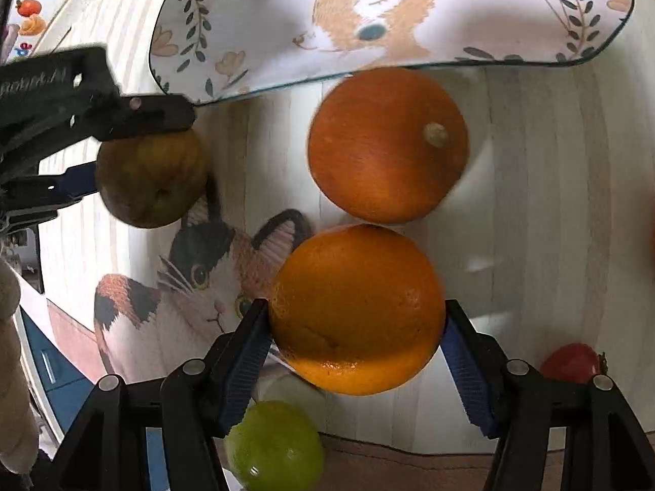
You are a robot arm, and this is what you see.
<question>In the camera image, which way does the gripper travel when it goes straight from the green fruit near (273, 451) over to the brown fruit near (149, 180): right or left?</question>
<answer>left</answer>
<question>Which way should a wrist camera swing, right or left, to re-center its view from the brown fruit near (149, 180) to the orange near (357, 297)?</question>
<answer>right</answer>
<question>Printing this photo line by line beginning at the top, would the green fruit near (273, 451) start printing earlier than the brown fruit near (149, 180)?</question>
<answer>no</answer>
